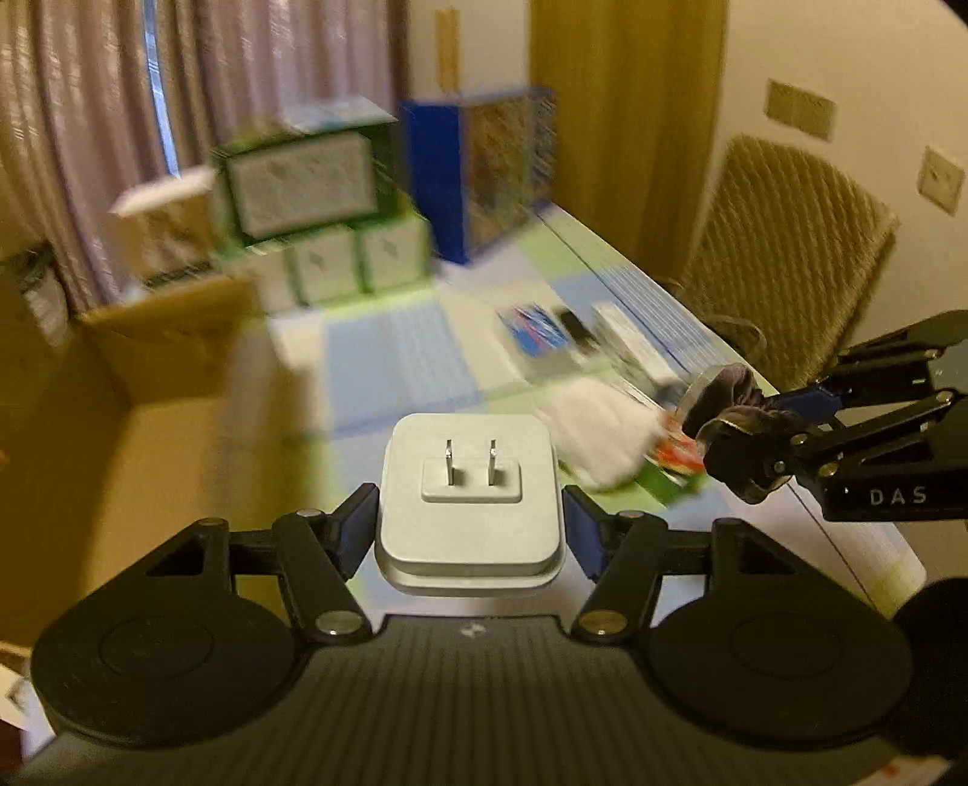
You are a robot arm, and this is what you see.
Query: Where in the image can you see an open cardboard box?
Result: [158, 387]
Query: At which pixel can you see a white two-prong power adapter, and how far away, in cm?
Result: [469, 502], 13.1 cm
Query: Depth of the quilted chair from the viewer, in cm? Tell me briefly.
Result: About 73.3 cm from the camera.
